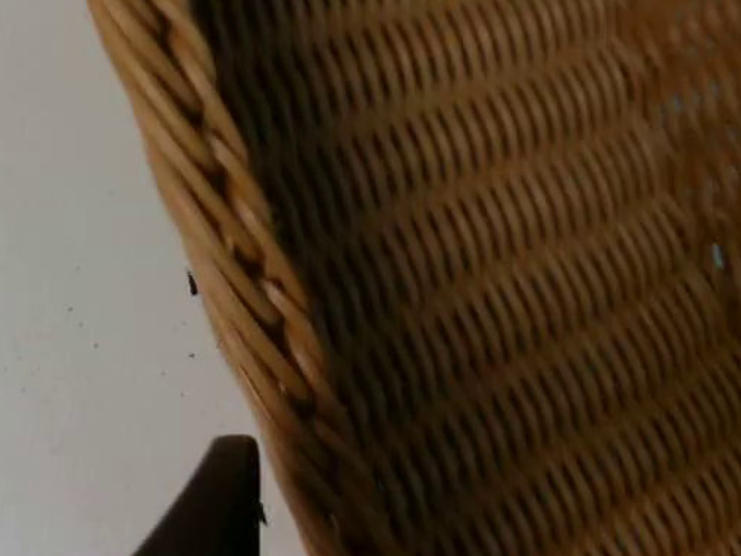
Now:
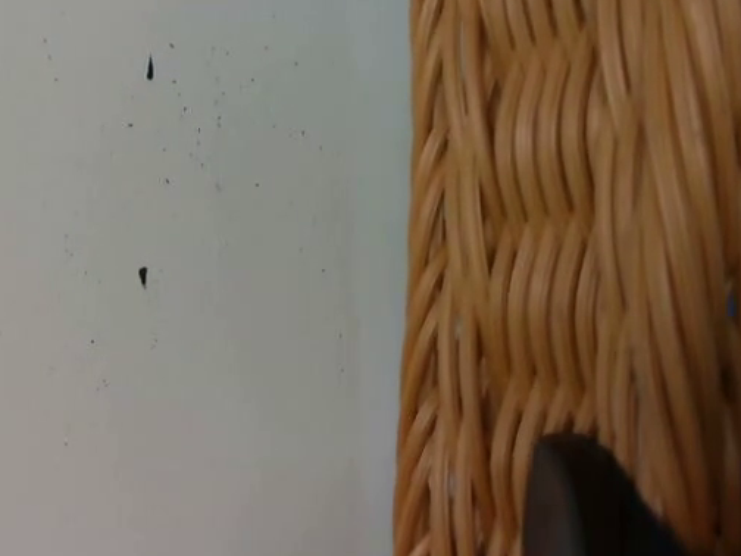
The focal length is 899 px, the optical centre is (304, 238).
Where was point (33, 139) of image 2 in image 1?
[104, 422]
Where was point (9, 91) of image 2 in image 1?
[63, 383]
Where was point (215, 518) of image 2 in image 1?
out of view
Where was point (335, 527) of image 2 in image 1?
out of view
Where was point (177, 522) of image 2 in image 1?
out of view
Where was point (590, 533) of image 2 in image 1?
on the gripper
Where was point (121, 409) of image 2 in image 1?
out of view
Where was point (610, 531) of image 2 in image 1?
on the gripper
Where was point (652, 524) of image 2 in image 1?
on the gripper
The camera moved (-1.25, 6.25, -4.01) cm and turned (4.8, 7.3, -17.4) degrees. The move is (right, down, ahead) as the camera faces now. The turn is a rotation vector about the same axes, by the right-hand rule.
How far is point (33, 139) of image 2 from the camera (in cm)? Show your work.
Match in image 1: (104, 422)
Lens distortion: small
With the camera's turn undone = (104, 422) rotated by (-4.8, -7.3, 17.4) degrees = (-85, 419)
Parallax in y = 419 − 139 = 280 px
Pixels from centre = 419 − 238 = 181 px
Depth = (focal length × move down − pixels from centre × move ahead) ÷ parallax = (899 × 6.25 − 181 × (-4.01)) ÷ 280 = (5618.75 − (-725.81)) ÷ 280 = 6344.56 ÷ 280 = 22.7 cm
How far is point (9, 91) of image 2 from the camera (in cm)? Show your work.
Match in image 1: (63, 383)
Lens distortion: small
With the camera's turn undone = (63, 383) rotated by (-4.8, -7.3, 17.4) degrees = (-114, 367)
Parallax in y = 367 − 91 = 276 px
Pixels from centre = 367 − 238 = 129 px
Depth = (focal length × move down − pixels from centre × move ahead) ÷ parallax = (899 × 6.25 − 129 × (-4.01)) ÷ 276 = (5618.75 − (-517.29)) ÷ 276 = 6136.04 ÷ 276 = 22.2 cm
